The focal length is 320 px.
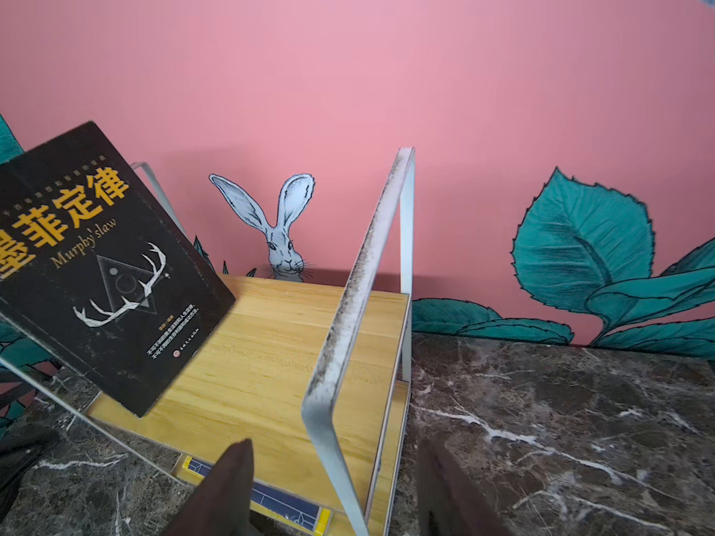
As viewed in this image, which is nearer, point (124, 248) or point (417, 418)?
point (124, 248)

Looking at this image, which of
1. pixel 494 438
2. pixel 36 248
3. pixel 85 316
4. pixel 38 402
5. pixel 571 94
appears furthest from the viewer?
pixel 38 402

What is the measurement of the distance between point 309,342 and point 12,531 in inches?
21.20

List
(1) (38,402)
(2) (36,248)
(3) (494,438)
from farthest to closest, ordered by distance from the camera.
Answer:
(1) (38,402)
(3) (494,438)
(2) (36,248)

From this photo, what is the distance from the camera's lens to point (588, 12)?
0.975 ft

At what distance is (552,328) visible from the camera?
20.47 inches

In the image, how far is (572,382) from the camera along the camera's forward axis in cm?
47.3

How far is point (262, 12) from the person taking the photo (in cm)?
33.4

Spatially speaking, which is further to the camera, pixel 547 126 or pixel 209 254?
pixel 209 254

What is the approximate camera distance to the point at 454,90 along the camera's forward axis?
0.349 m

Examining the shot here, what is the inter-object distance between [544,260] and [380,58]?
1.049ft

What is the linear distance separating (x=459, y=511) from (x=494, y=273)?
1.484 feet

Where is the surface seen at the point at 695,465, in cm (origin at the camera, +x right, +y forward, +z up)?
(38.5, 39.0, -21.2)

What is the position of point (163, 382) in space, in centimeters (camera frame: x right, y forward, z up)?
(-18.9, 28.9, -10.4)

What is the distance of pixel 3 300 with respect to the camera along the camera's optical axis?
0.669 ft

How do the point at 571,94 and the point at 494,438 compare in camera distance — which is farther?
the point at 494,438

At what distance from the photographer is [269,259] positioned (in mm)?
553

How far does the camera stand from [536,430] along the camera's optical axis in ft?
1.419

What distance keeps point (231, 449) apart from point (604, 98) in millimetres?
417

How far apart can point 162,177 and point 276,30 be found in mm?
286

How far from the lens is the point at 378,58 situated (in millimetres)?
344

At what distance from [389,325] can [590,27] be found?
0.305 metres

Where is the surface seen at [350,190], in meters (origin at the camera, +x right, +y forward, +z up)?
(-0.012, 0.443, 0.099)
